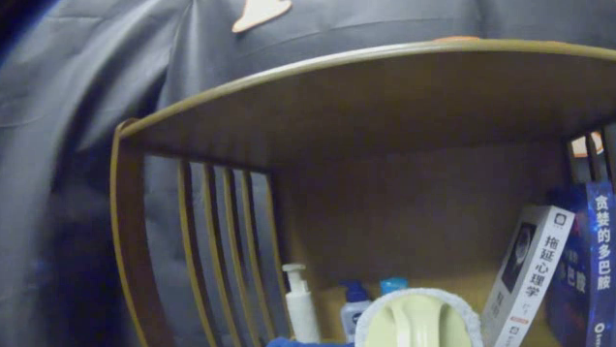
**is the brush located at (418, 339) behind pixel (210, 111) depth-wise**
no

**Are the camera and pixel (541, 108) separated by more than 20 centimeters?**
yes

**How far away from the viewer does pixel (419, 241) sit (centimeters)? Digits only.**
49.6

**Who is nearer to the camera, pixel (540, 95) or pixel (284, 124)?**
pixel (540, 95)

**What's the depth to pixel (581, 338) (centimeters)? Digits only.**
21.6

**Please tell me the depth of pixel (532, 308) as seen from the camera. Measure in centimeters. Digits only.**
27.0

